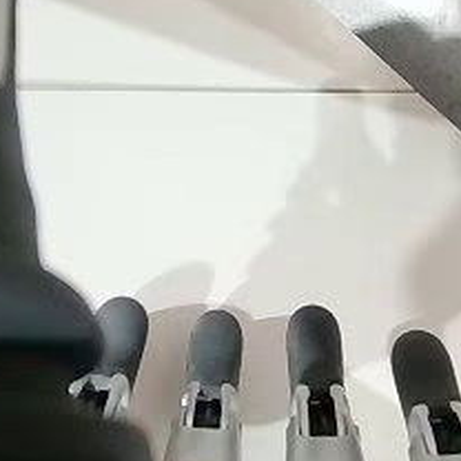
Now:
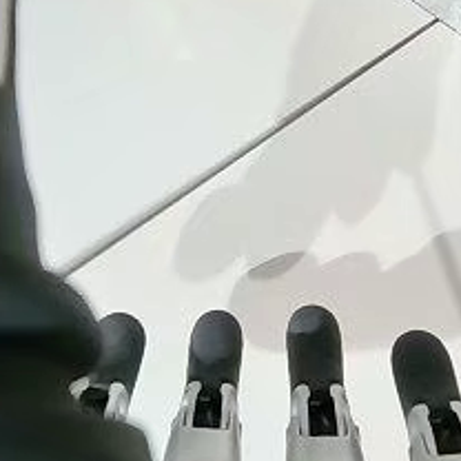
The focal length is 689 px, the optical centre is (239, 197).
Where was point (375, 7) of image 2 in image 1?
[356, 59]
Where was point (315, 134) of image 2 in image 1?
[260, 109]
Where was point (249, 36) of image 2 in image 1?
[220, 29]
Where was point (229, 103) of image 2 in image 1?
[180, 57]
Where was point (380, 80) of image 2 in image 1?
[341, 103]
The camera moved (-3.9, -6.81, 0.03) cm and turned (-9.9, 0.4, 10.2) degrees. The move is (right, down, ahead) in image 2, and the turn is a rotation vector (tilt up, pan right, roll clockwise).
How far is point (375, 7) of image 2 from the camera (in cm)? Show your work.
Same point in image 1: (356, 59)
Lens distortion: small
Without the rotation = (356, 59) rotated by (9.9, -0.4, -10.2) degrees = (319, -89)
Parallax in y = -89 − 7 = -96 px
Pixels from centre = -89 − 197 = -286 px
Depth = (focal length × move down − pixels from centre × move ahead) ÷ parallax = (689 × (-6.81) − (-286) × 0.03) ÷ (-96) = (-4692.09 − (-8.58)) ÷ (-96) = -4683.51 ÷ (-96) = 48.8 cm
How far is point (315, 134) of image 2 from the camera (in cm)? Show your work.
Same point in image 1: (260, 109)
Lens distortion: small
Without the rotation = (260, 109) rotated by (9.9, -0.4, -10.2) degrees = (229, -17)
Parallax in y = -17 − 134 = -151 px
Pixels from centre = -17 − 197 = -214 px
Depth = (focal length × move down − pixels from centre × move ahead) ÷ parallax = (689 × (-6.81) − (-214) × 0.03) ÷ (-151) = (-4692.09 − (-6.42)) ÷ (-151) = -4685.67 ÷ (-151) = 31.0 cm
